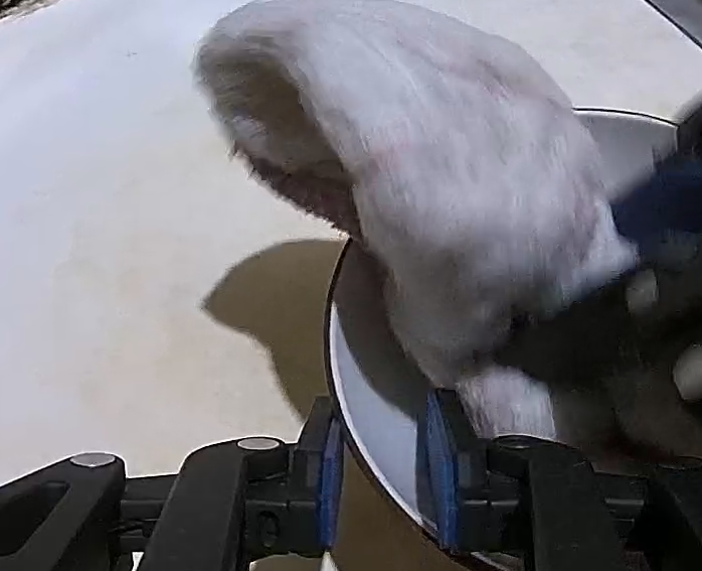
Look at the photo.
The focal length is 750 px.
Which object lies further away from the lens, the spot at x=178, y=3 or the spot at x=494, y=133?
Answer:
the spot at x=178, y=3
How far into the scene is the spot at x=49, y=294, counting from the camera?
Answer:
25.6 centimetres
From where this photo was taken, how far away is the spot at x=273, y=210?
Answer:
26.4 centimetres
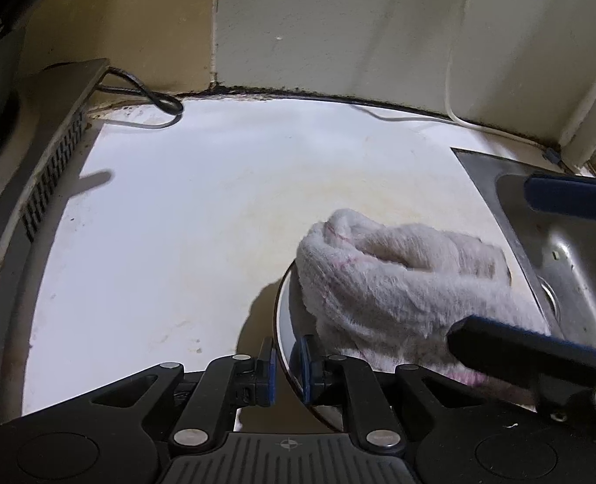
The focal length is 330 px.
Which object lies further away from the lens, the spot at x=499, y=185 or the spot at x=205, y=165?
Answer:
the spot at x=499, y=185
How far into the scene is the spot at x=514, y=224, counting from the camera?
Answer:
38.7 centimetres
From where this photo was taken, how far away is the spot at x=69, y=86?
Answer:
21.1 centimetres
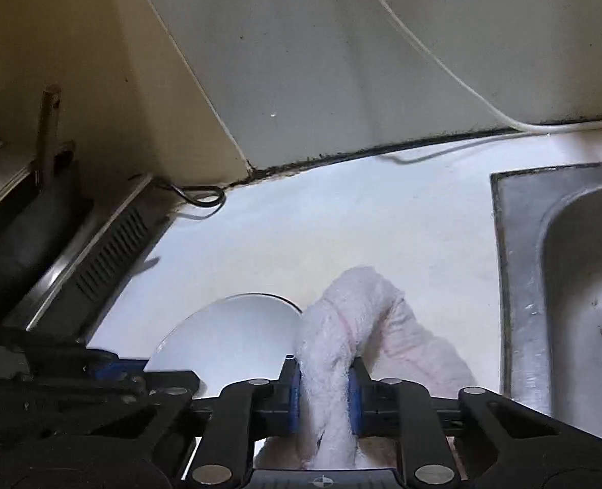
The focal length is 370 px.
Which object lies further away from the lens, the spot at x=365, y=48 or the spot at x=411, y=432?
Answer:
the spot at x=365, y=48
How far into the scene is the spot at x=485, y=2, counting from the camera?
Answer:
27.2 centimetres
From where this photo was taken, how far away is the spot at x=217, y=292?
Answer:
36.8 centimetres
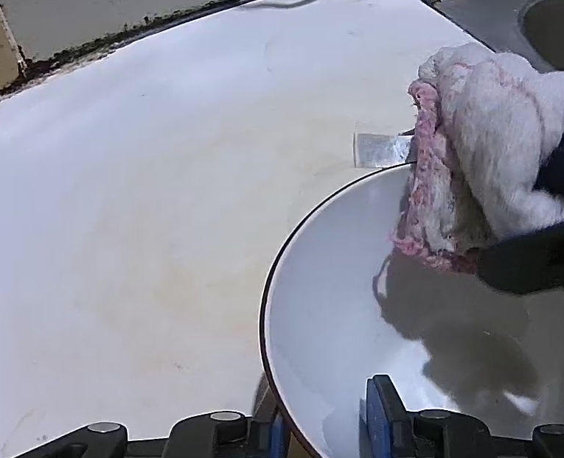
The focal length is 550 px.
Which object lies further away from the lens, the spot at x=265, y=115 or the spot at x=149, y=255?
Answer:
the spot at x=265, y=115
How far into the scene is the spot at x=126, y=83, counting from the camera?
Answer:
37.0 centimetres
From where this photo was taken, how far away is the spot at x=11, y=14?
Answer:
36.1 centimetres
